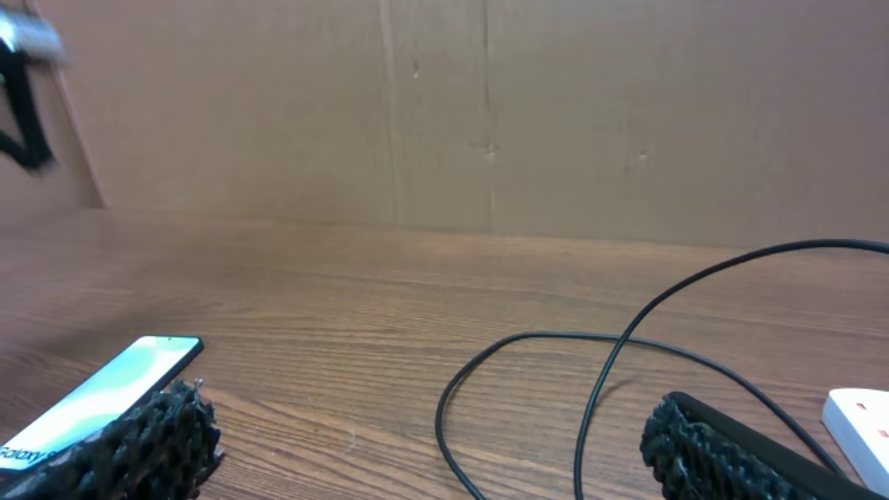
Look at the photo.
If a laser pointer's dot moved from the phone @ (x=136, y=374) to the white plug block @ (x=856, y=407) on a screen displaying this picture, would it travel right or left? Right
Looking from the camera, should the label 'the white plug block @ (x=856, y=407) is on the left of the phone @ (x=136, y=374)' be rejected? Yes
